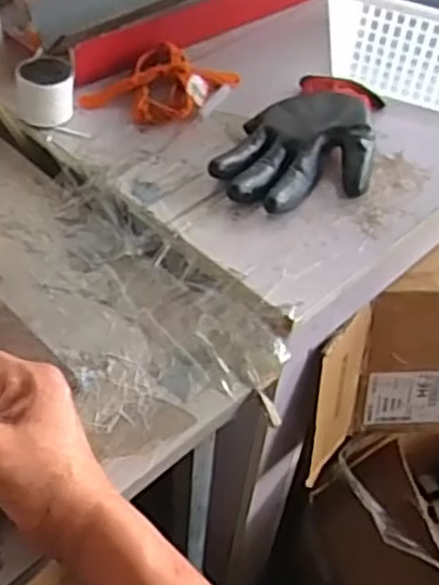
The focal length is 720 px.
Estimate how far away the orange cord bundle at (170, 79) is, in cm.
69.1
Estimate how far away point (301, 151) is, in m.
0.633
